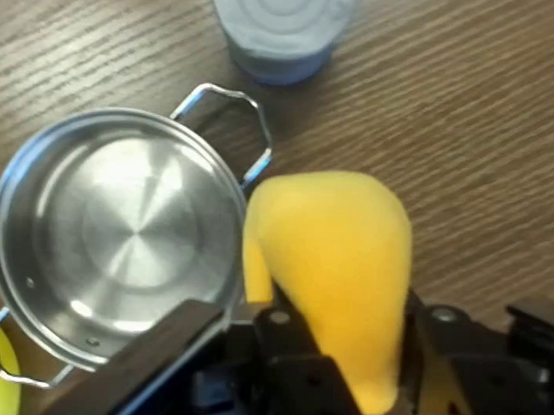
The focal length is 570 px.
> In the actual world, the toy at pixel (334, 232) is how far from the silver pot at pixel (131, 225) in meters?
I get 0.111 m.
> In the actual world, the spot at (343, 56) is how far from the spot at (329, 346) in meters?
I get 0.135 m.
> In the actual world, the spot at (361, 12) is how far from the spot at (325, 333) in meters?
I get 0.143 m.
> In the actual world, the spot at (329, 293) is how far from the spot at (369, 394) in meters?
I get 0.027 m.
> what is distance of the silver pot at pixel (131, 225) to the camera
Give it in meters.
Close to 0.237 m.
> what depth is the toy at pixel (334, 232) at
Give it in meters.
Roughly 0.158 m from the viewpoint.
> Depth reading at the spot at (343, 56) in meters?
It's 0.236 m away.
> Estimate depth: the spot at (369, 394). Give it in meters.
Depth: 0.137 m.
